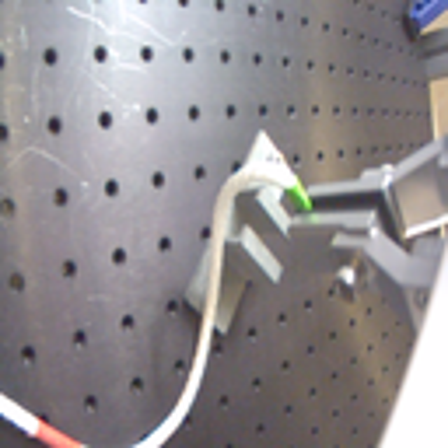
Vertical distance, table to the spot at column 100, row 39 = 0 cm.
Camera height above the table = 17 cm.
